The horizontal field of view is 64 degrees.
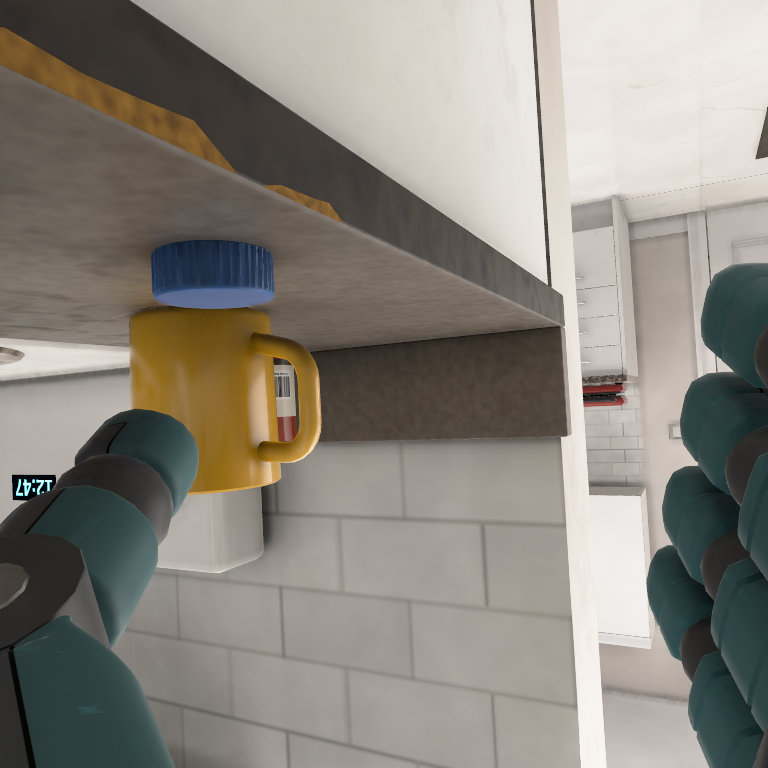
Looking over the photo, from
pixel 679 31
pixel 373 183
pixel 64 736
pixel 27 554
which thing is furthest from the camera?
pixel 679 31

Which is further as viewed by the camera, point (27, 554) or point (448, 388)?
point (448, 388)

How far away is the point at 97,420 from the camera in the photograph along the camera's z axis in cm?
65.6

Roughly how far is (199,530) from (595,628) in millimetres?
400

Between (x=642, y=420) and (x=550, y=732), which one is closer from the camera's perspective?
(x=550, y=732)

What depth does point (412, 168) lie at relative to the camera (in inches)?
10.92

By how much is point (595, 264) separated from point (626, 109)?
1013 millimetres

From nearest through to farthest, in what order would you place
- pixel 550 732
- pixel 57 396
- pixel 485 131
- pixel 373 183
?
pixel 373 183 → pixel 485 131 → pixel 550 732 → pixel 57 396

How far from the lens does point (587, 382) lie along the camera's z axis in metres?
3.005

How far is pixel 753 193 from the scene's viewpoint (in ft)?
10.145

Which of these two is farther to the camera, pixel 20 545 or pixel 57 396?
pixel 57 396

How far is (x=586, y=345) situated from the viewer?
304.7cm

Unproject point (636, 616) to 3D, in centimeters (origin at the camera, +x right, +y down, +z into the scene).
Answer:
(130.4, 120.0, 317.8)

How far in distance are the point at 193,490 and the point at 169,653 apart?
0.519m

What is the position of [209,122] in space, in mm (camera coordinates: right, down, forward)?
(-40, -61, 142)

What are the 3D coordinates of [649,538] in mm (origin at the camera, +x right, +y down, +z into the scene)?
(1491, 867, 3456)

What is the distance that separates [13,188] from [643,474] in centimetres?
370.5

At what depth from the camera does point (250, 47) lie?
0.177 m

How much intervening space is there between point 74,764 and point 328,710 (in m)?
0.612

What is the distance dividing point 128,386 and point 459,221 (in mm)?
440

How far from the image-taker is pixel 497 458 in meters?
0.543

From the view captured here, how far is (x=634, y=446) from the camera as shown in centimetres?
349.0

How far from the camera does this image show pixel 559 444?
1.703ft
